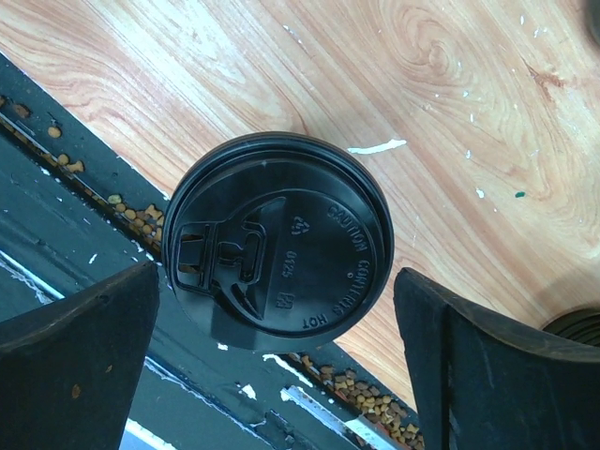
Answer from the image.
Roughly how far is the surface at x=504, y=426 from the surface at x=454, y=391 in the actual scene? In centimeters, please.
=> 2.2 cm
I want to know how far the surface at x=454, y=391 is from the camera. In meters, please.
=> 0.092 m
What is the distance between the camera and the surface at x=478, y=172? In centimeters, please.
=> 24.4 cm
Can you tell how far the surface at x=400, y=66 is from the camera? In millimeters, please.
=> 221 mm
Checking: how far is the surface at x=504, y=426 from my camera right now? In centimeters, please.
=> 7.0 cm
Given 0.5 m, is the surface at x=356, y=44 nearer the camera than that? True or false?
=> true
